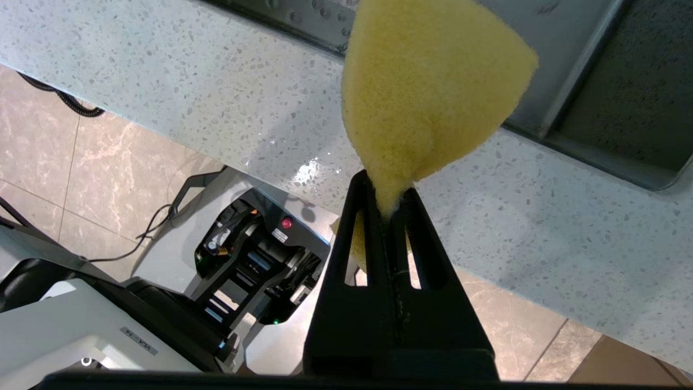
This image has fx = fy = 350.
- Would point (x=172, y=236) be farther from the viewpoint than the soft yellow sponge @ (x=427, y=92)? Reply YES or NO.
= YES
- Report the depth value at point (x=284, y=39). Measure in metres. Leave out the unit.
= 0.239
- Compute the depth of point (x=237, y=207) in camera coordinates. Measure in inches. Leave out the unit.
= 39.7
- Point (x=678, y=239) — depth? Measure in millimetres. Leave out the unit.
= 228
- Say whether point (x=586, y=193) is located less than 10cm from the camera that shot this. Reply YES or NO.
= NO
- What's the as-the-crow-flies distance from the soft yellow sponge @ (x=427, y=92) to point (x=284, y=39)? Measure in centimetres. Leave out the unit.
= 16.7
